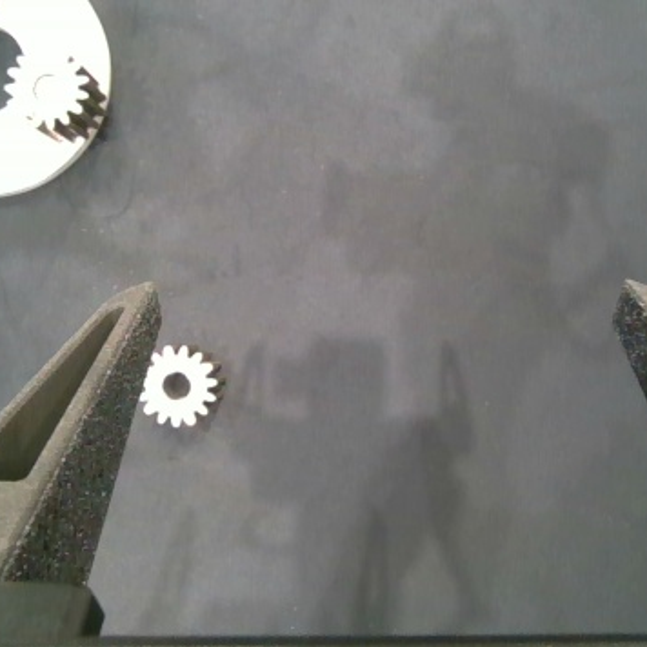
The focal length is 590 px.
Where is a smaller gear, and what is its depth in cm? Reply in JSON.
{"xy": [57, 97], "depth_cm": 29.0}
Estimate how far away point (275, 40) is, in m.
0.324
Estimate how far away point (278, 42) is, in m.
0.324
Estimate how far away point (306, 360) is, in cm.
32.5
